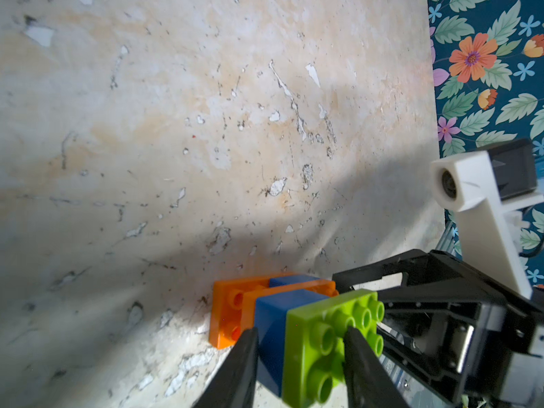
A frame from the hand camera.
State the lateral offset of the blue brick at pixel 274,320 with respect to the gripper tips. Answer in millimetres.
11 millimetres left.
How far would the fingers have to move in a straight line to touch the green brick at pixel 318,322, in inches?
Approximately 0.7 inches.
